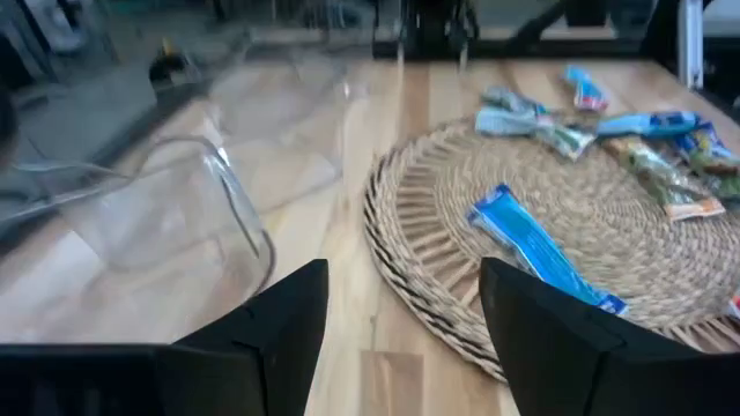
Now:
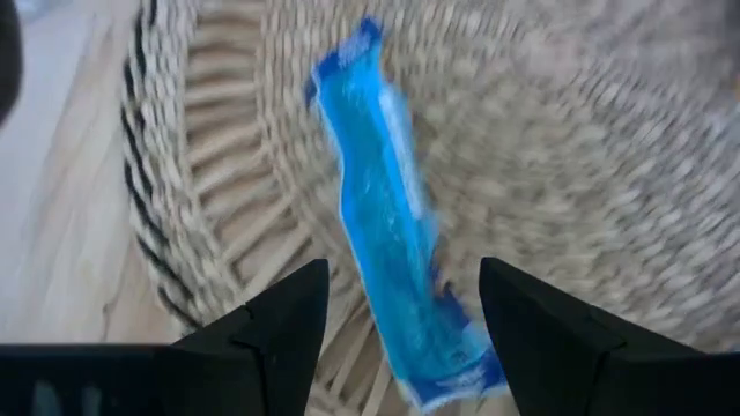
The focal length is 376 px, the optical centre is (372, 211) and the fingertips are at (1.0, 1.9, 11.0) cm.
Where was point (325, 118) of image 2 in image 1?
[489, 221]
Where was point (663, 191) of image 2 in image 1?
[656, 251]
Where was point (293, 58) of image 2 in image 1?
[455, 207]
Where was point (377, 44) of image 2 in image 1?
[507, 192]
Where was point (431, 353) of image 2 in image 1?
[584, 292]
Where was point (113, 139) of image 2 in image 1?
[359, 241]
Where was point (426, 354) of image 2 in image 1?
[582, 292]
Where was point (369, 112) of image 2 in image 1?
[518, 215]
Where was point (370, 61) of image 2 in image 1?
[507, 198]
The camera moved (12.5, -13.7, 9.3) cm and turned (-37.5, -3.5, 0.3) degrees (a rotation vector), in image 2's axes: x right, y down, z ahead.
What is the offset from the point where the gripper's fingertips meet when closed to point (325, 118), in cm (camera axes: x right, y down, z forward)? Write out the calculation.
In image 1: (489, 221)
Lens distortion: small
Corrected for the turn = (489, 221) rotated by (37.5, 3.5, -0.3) degrees = (546, -67)
Shift in x = 546 - 325 = 221 px
Pixels from centre = 546 - 372 = 174 px
Depth = (focal length · move right - pixels from centre · move ahead) / shift = (376 · 12.5 - 174 · 9.3) / 221 = (4700 - 1618.2) / 221 = 3081.8 / 221 = 13.9 cm
Right of the camera = (x - centre x) · depth / focal length = (325 - 372) · 13.9 / 376 = -1.7 cm
Down from the camera = (y - centre y) · depth / focal length = (118 - 211) · 13.9 / 376 = -3.4 cm
Offset = (right, down, depth) - fingertips = (-1.7, -3.4, 13.9) - (1.0, 1.9, 11.0) = (-2.7, -5.3, 2.9) cm
Would closing now pinch that exact spot? no
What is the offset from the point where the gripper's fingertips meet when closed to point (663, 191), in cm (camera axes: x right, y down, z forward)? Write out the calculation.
In image 1: (656, 251)
Lens distortion: small
Corrected for the turn = (656, 251) rotated by (37.5, 3.5, -0.3) degrees = (748, -27)
Shift in y = -27 - 191 = -218 px
Pixels from centre = -27 - 211 = -238 px
Depth = (focal length · move down - pixels from centre · move ahead) / shift = (376 · (-13.7) - (-238) · 9.3) / (-218) = (-5151.2 - (-2213.4)) / (-218) = -2937.8 / (-218) = 13.5 cm
Right of the camera ≈ 10.6 cm
Down from the camera ≈ -0.7 cm
Offset = (right, down, depth) - fingertips = (10.6, -0.7, 13.5) - (1.0, 1.9, 11.0) = (9.6, -2.6, 2.5) cm
Would closing now pinch that exact spot? no
